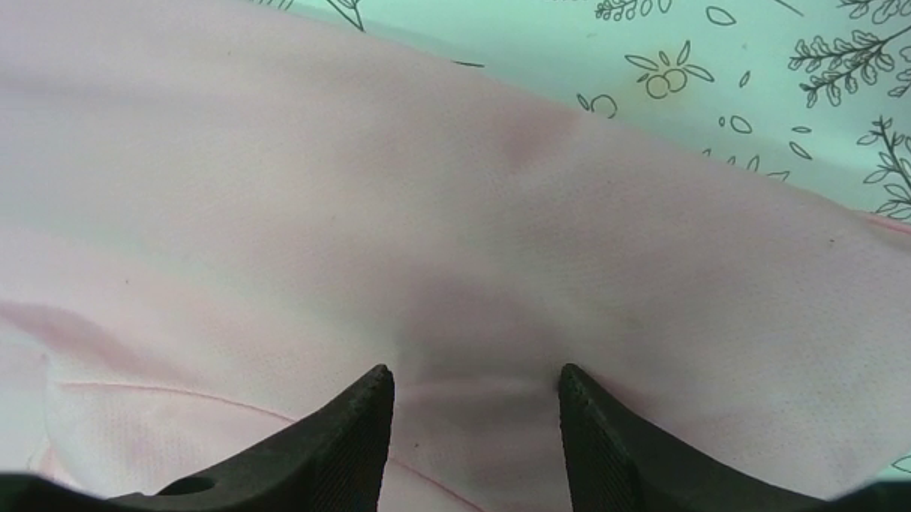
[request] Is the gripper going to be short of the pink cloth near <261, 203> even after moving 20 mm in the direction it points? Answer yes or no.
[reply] yes
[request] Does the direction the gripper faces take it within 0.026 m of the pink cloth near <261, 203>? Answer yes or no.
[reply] no
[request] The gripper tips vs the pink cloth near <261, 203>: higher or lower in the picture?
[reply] lower
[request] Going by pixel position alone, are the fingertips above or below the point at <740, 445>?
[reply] above
